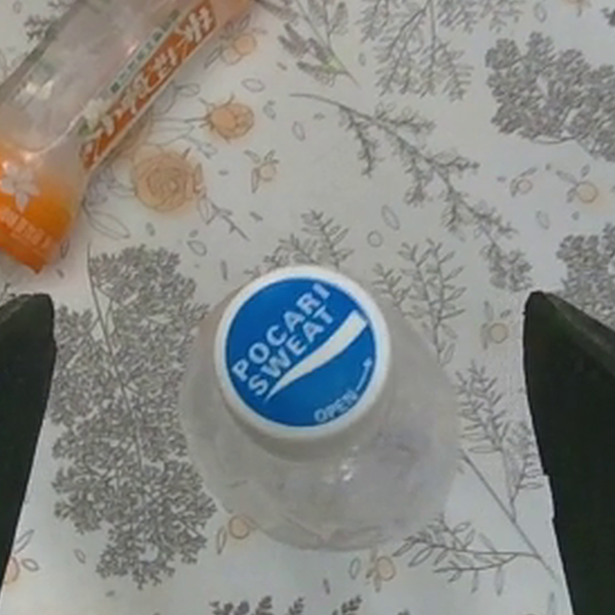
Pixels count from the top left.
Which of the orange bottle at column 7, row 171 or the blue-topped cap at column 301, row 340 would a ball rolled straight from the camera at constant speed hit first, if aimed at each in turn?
The blue-topped cap.
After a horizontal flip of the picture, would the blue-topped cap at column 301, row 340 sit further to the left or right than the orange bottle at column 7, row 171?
Left.
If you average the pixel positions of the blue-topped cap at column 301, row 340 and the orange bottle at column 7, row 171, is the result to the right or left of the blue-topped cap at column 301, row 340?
Left.
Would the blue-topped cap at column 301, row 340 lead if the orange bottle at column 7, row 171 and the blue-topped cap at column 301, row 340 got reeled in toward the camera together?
Yes.
